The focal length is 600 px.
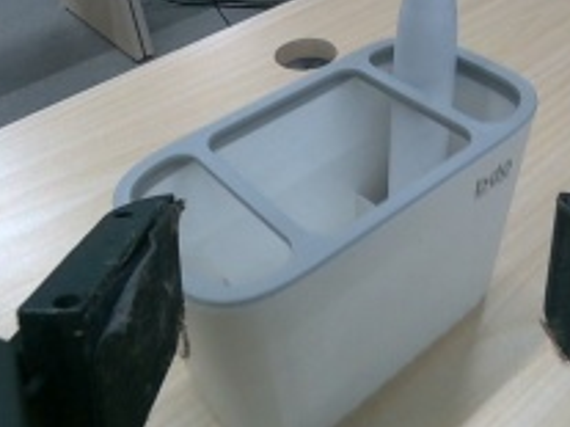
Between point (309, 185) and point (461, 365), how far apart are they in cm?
10.4

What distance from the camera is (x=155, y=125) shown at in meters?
0.41

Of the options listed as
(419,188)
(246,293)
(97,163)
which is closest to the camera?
(246,293)

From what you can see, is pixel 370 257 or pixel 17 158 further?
pixel 17 158

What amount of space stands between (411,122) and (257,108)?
6.0 cm

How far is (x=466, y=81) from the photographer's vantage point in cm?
23.8

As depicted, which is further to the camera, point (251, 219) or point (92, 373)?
point (251, 219)

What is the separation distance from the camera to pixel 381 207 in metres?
0.18

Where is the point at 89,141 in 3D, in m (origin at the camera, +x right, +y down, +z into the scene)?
(-0.129, -0.048, 0.403)

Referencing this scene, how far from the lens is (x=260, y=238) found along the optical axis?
0.665 feet

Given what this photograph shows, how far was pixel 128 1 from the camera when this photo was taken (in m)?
1.56

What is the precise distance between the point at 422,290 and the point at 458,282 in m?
0.03

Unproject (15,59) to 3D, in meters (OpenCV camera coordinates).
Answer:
(-0.781, -0.449, 1.762)

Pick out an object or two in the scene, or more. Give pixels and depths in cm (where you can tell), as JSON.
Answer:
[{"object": "white toothbrush", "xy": [425, 12], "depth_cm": 20.6}, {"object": "white holder", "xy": [342, 232]}]

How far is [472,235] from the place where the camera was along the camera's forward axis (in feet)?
0.75

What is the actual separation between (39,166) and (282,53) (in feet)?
0.66

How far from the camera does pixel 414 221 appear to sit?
19.0cm

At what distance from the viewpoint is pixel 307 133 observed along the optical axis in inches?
9.56
